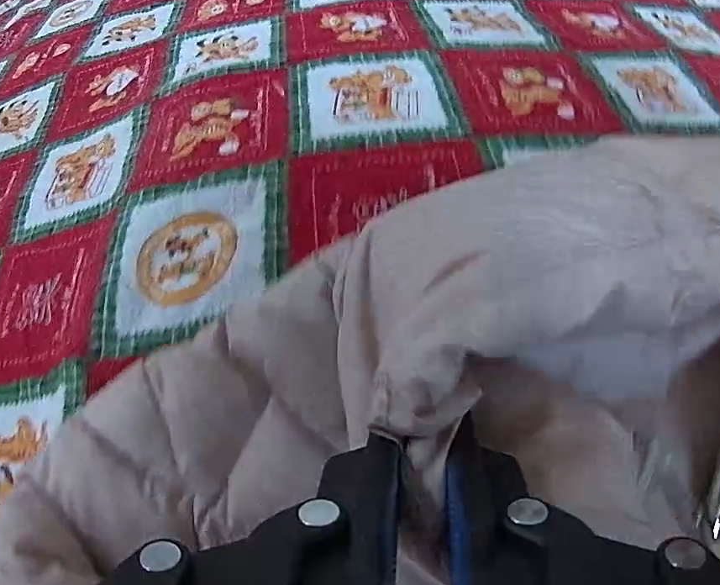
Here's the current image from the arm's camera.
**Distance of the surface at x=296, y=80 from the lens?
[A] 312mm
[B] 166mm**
[A] 312mm

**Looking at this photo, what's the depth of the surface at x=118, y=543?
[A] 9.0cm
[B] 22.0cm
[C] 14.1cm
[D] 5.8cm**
[C] 14.1cm

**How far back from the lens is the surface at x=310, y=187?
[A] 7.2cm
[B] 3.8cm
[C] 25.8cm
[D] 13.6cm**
[C] 25.8cm

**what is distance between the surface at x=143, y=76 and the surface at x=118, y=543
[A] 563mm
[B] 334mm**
[B] 334mm

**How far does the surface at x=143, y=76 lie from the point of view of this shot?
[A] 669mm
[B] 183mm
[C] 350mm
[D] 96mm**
[C] 350mm

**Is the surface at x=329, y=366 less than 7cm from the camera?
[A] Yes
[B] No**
[B] No

